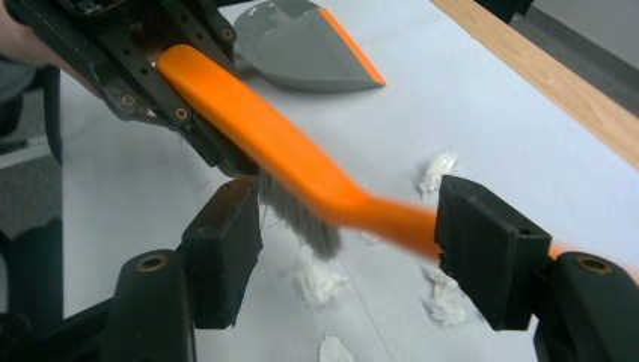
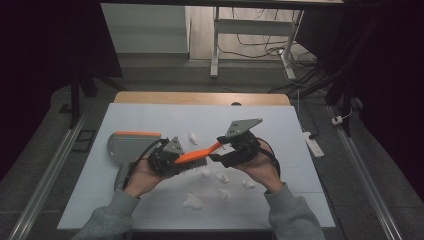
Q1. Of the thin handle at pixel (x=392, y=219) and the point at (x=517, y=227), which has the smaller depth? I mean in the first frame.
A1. the point at (x=517, y=227)

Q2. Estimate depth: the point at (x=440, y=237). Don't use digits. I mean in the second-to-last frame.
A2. ten centimetres

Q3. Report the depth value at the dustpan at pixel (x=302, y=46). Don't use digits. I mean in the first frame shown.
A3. forty-one centimetres

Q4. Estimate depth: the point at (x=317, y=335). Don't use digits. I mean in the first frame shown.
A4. twenty-three centimetres

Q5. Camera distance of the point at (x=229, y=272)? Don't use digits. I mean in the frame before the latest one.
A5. seven centimetres

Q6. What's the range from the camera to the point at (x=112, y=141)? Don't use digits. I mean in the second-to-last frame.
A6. thirty-two centimetres

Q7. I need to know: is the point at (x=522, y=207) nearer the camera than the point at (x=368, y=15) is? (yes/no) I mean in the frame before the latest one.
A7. yes

